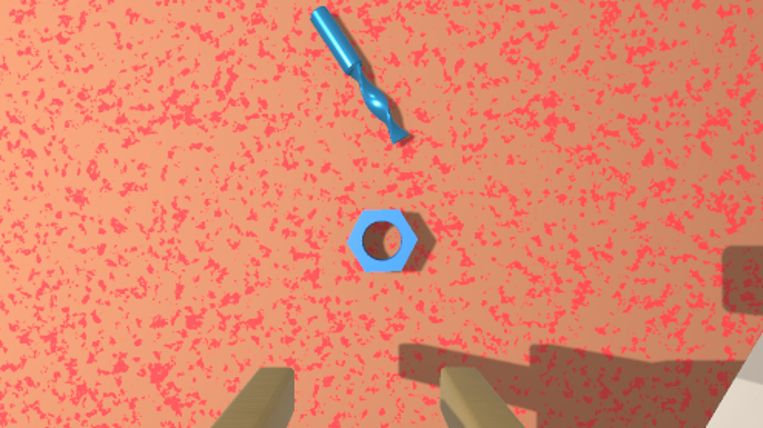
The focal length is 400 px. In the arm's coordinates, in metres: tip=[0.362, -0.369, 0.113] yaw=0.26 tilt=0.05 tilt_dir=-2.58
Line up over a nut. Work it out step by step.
Nut: at (366, 257)
Where the gripper would land: (374, 335)
Gap right in the image ≈ -0.003 m
Gap up in the image ≈ 0.045 m
Image right, in the arm's axes = (cos(yaw), sin(yaw)) = (cos(0.26), sin(0.26)) = (0.966, 0.257)
Image up, in the arm's axes = (-sin(yaw), cos(yaw)) = (-0.257, 0.966)
Move = gap right × image right + gap up × image up = -0.003 × (0.966, 0.257) + 0.045 × (-0.257, 0.966) = (-0.014, 0.043) m
New position = tip + move = (0.362, -0.369) + (-0.014, 0.043) = (0.348, -0.326) m
Length of the move = √((-0.014)² + 0.043²) = 0.045 m
Lined up to begin with (within 0.02 m)? 0.045 ≥ 0.02, so no
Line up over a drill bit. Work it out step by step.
Drill bit: at (353, 70)
Where the gripper would land: (374, 335)
Gap right in the image ≈ -0.011 m
Gap up in the image ≈ 0.145 m
Image right, in the arm's axes = (cos(yaw), sin(yaw)) = (cos(0.26), sin(0.26)) = (0.966, 0.257)
Image up, in the arm's axes = (-sin(yaw), cos(yaw)) = (-0.257, 0.966)
Move = gap right × image right + gap up × image up = -0.011 × (0.966, 0.257) + 0.145 × (-0.257, 0.966) = (-0.048, 0.137) m
New position = tip + move = (0.362, -0.369) + (-0.048, 0.137) = (0.314, -0.232) m
Length of the move = √((-0.048)² + 0.137²) = 0.145 m
Lined up to begin with (within 0.02 m)? 0.145 ≥ 0.02, so no
